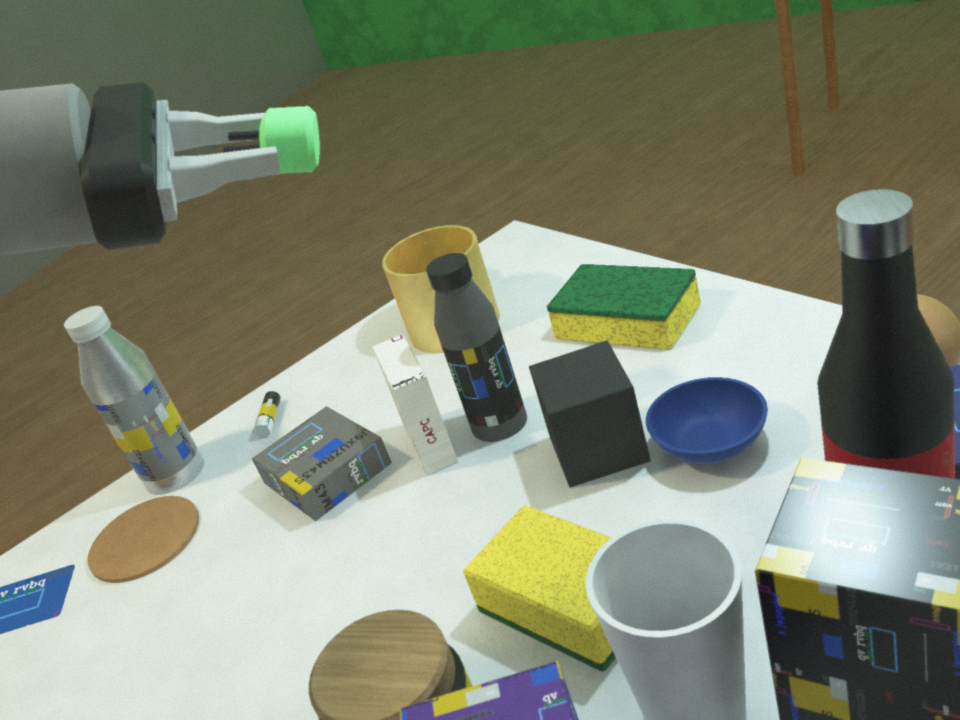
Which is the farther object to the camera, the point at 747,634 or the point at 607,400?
the point at 607,400

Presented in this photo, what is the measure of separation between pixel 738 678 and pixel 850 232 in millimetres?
210

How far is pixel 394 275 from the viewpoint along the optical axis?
2.705 feet

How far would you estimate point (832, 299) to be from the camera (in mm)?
1878

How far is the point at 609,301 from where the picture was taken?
2.578 ft

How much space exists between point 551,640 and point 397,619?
0.589ft

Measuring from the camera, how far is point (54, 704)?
631mm

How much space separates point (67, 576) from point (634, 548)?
18.72 inches

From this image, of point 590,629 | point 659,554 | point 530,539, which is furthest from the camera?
point 530,539

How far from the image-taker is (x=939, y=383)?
17.20 inches

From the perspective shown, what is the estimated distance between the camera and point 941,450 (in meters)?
0.452

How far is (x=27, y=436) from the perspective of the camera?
2304 mm

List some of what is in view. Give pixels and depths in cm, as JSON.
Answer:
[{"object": "box", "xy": [415, 404], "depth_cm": 68.8}, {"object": "bowl", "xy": [707, 419], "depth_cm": 68.0}]

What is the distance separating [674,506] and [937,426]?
21.1 centimetres

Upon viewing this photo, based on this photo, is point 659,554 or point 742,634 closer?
point 742,634

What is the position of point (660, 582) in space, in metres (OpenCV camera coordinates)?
(0.090, 0.111, 0.483)

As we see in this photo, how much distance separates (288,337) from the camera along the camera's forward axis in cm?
235.5

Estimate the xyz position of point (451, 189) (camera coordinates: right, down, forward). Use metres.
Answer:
(-0.083, -0.496, 2.830)
